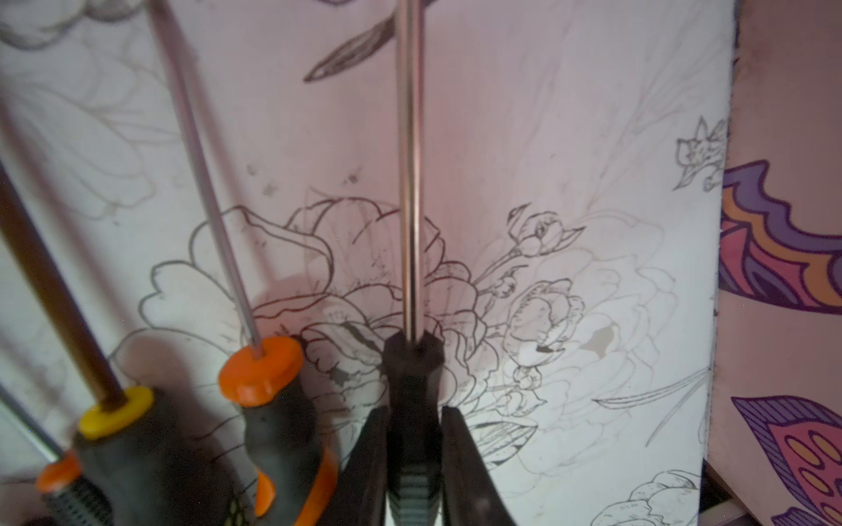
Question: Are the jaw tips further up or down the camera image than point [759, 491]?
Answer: up

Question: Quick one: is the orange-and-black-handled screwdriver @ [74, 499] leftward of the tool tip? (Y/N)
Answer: Y

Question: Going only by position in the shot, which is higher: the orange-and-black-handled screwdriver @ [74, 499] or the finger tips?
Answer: the finger tips

